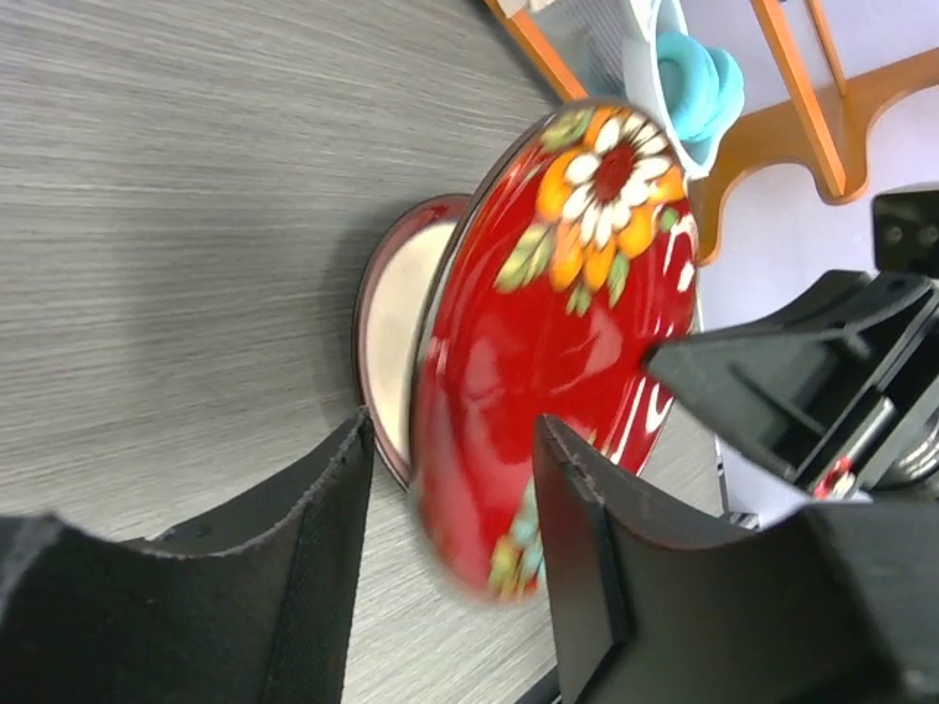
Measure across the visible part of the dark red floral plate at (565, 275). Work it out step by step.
Actual span ≈ 14.5 cm
Opposite edges: (485, 596), (613, 105)
Span in the image = sqrt((613 - 485)^2 + (596 - 105)^2) = 507 px
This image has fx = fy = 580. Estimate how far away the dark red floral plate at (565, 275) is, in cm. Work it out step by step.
Distance from the camera = focal length * actual span / span in the image = 580 * 14.5 / 507 = 16.6 cm
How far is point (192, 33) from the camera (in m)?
0.261
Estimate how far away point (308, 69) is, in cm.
30.4
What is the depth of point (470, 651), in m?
0.357
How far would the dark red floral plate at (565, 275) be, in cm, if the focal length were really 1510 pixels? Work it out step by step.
Distance from the camera = focal length * actual span / span in the image = 1510 * 14.5 / 507 = 43.2 cm
